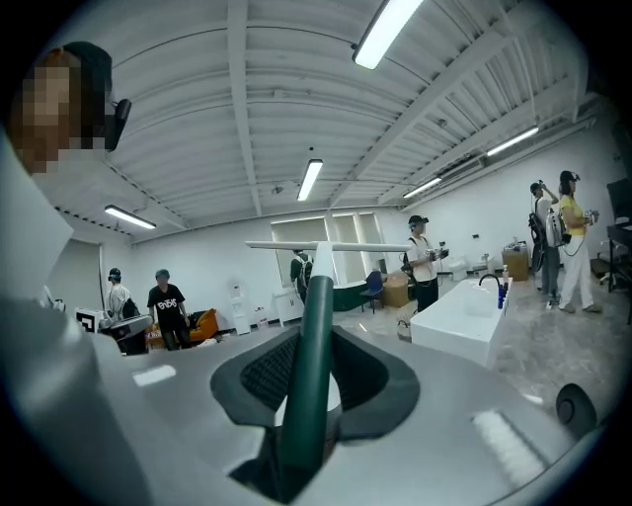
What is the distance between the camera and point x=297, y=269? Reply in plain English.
Relative to the camera, point x=297, y=269 sits at a depth of 268.6 cm.

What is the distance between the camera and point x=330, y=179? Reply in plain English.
Relative to the camera, point x=330, y=179 sits at a depth of 265.8 cm.

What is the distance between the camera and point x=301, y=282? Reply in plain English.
Relative to the camera, point x=301, y=282 sits at a depth of 266.2 cm.

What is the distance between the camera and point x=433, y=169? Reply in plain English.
Relative to the camera, point x=433, y=169 sits at a depth of 248.3 cm.

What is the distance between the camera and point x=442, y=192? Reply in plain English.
Relative to the camera, point x=442, y=192 sits at a depth of 325.9 cm.

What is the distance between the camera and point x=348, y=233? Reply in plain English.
Relative to the camera, point x=348, y=233 sits at a depth of 442.1 cm.

